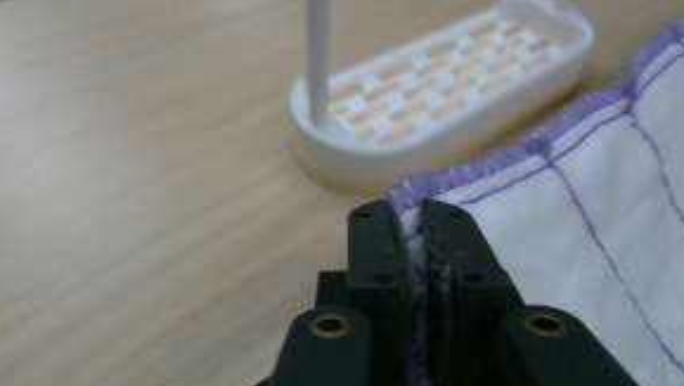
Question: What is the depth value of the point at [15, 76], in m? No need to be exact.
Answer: 0.26

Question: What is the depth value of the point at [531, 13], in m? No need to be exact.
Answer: 0.27

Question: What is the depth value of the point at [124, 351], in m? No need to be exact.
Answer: 0.16

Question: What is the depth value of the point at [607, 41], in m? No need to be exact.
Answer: 0.29

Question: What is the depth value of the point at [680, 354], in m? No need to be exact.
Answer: 0.15

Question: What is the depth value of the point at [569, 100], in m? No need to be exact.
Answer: 0.25

